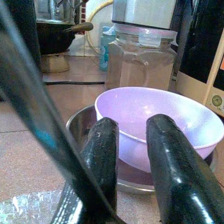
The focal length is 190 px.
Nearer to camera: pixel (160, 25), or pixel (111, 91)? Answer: pixel (111, 91)
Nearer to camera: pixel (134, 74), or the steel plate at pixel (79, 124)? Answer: the steel plate at pixel (79, 124)
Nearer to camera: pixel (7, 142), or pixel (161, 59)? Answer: pixel (7, 142)
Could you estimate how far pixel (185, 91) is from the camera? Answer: 381mm
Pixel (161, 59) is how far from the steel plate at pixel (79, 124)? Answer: 192mm
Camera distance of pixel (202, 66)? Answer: 336mm
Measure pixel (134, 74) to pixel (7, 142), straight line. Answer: 223mm
